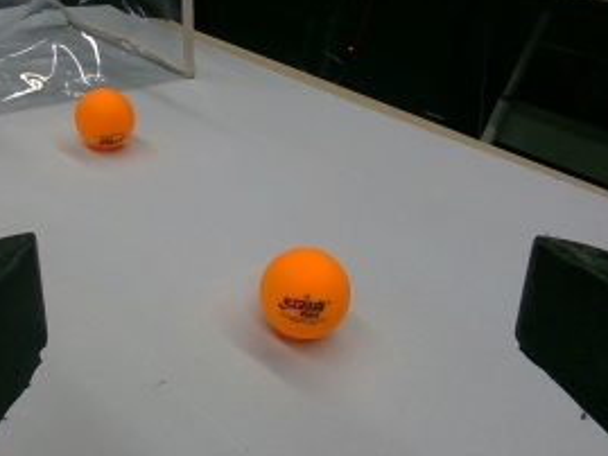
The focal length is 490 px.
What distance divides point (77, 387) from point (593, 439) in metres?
0.212

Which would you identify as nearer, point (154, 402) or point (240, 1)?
point (154, 402)

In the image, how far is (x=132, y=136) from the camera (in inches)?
13.82

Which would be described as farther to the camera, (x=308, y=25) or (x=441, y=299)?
(x=308, y=25)

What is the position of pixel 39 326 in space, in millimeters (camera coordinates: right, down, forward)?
(-43, 16, 75)

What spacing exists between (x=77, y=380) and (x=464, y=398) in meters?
0.162

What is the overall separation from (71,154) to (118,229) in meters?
0.090

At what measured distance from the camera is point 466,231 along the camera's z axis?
1.130ft

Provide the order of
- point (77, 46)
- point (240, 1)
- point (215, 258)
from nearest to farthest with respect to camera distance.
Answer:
point (215, 258) → point (77, 46) → point (240, 1)

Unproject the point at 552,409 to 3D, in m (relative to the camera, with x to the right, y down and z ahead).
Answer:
(0.108, 0.080, 0.231)

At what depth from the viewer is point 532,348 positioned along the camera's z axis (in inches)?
3.70

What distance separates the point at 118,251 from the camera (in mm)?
245

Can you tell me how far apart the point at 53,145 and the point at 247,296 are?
0.186 meters

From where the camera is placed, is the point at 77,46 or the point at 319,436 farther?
the point at 77,46

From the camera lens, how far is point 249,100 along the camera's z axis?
1.516ft

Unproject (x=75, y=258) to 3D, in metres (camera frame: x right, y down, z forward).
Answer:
(-0.114, 0.015, 0.233)

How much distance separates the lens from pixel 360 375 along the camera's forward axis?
0.219m

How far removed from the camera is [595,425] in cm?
22.9

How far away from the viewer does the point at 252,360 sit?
0.210 metres

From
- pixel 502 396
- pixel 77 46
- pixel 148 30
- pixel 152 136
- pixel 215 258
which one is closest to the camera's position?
pixel 502 396

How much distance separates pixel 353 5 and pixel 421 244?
5.588ft

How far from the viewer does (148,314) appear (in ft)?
0.709

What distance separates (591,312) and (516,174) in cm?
39.1
